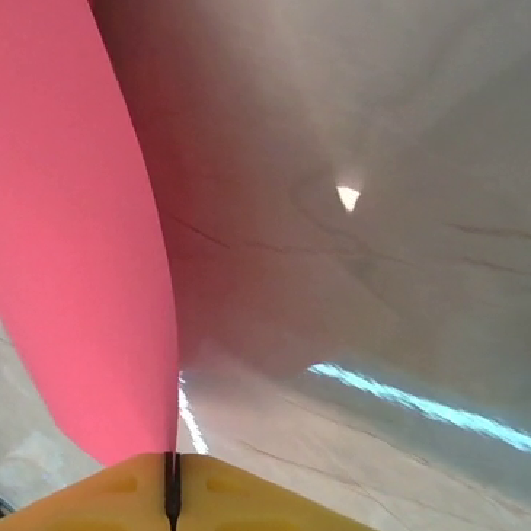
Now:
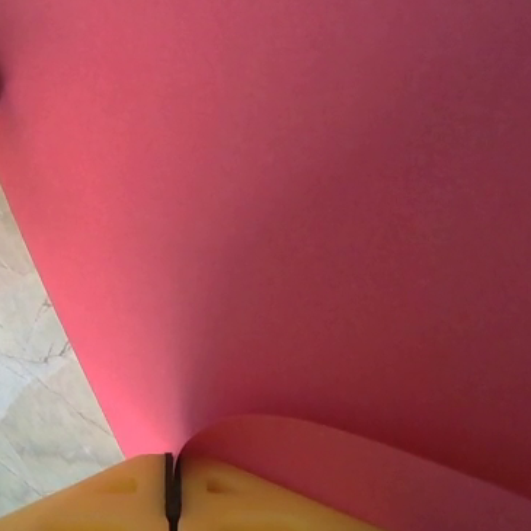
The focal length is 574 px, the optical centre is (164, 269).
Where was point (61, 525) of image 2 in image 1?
on the gripper
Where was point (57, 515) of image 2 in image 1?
on the gripper
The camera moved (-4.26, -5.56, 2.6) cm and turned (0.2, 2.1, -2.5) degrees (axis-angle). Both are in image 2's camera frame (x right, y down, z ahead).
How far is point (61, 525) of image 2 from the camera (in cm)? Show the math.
In image 1: it moves with the camera, so can't triangulate
Depth by eye ≈ 6.9 cm
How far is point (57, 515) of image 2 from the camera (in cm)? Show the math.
In image 1: it moves with the camera, so can't triangulate
Depth by eye ≈ 7.0 cm
